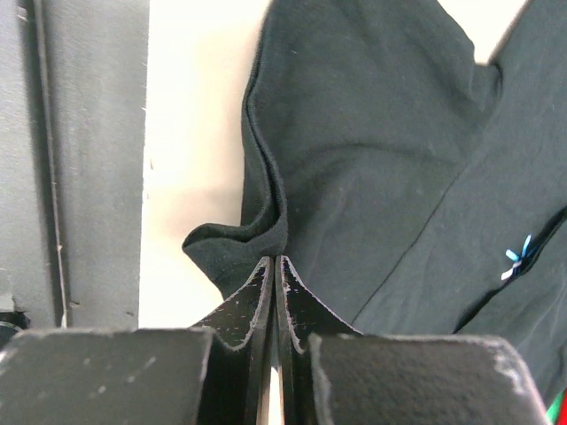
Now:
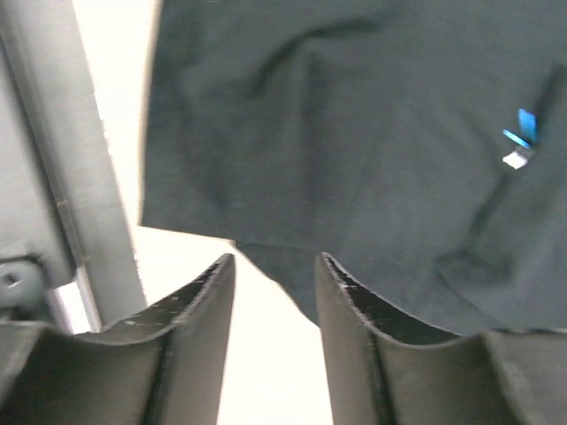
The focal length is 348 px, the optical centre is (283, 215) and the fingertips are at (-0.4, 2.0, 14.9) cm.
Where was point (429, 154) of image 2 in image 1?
[440, 265]
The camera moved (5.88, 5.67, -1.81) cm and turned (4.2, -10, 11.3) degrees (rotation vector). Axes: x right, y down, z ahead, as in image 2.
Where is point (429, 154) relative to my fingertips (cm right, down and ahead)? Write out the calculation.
In image 1: (440, 265)
Lens distortion: small
Corrected for the turn = (440, 265) rotated by (-4.2, 10, -11.3) degrees = (533, 256)
Disparity in x = 533 - 429 = 104 px
Pixels from centre = 533 - 283 = 250 px
Depth = (focal length × move right - pixels from centre × move ahead) / disparity = (348 × 5.88 - 250 × (-1.81)) / 104 = (2046.24 - (-452.5)) / 104 = 2498.74 / 104 = 24.0 cm
Right of the camera = (x - centre x) × depth / focal length = (429 - 283) × 24.0 / 348 = 10.1 cm
Down from the camera = (y - centre y) × depth / focal length = (154 - 215) × 24.0 / 348 = -4.2 cm
Offset = (right, down, depth) - fingertips = (10.1, -4.2, 24.0) - (-0.4, 2.0, 14.9) = (10.5, -6.2, 9.1) cm
Between the fingers? no
